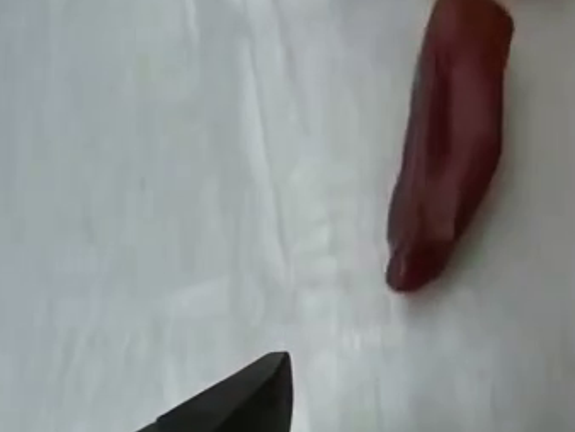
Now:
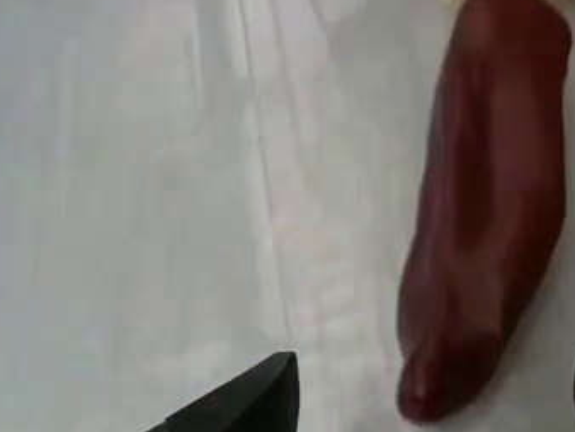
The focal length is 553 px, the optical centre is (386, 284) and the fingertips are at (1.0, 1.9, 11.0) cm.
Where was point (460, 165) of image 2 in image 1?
[429, 121]
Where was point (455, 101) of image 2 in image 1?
[428, 70]
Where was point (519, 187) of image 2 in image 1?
[469, 139]
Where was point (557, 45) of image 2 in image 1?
[502, 34]
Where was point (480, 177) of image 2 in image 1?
[443, 131]
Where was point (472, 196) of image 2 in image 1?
[437, 144]
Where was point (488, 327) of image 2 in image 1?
[446, 234]
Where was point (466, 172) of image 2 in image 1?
[434, 127]
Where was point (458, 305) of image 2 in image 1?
[425, 218]
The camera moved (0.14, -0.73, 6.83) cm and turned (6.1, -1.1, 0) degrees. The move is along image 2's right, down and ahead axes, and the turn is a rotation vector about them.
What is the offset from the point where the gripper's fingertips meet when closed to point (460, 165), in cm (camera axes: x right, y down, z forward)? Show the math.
Match in image 1: (429, 121)
Lens distortion: small
Corrected for the turn = (429, 121) rotated by (-6.1, 1.1, 0) degrees = (438, 183)
Disparity in x = 438 - 460 = -22 px
Pixels from centre = 438 - 386 = 52 px
Depth = (focal length · move right - pixels from centre · move ahead) / disparity = (553 · 0.14 - 52 · 6.83) / (-22) = (77.42 - 355.16) / (-22) = -277.74 / (-22) = 12.6 cm
Right of the camera = (x - centre x) · depth / focal length = (460 - 386) · 12.6 / 553 = 1.7 cm
Down from the camera = (y - centre y) · depth / focal length = (165 - 284) · 12.6 / 553 = -2.7 cm
Offset = (right, down, depth) - fingertips = (1.7, -2.7, 12.6) - (1.0, 1.9, 11.0) = (0.7, -4.6, 1.6) cm
Between the fingers? no
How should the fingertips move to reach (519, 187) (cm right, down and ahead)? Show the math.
Match in image 1: (469, 139)
Lens distortion: small
Corrected for the turn = (469, 139) rotated by (-6.1, 1.1, 0) degrees = (478, 200)
Disparity in x = 478 - 519 = -41 px
Pixels from centre = 478 - 386 = 92 px
Depth = (focal length · move right - pixels from centre · move ahead) / disparity = (553 · 0.14 - 92 · 6.83) / (-41) = (77.42 - 628.36) / (-41) = -550.94 / (-41) = 13.4 cm
Right of the camera = (x - centre x) · depth / focal length = (519 - 386) · 13.4 / 553 = 3.2 cm
Down from the camera = (y - centre y) · depth / focal length = (187 - 284) · 13.4 / 553 = -2.4 cm
Offset = (right, down, depth) - fingertips = (3.2, -2.4, 13.4) - (1.0, 1.9, 11.0) = (2.2, -4.3, 2.4) cm
Between the fingers? no
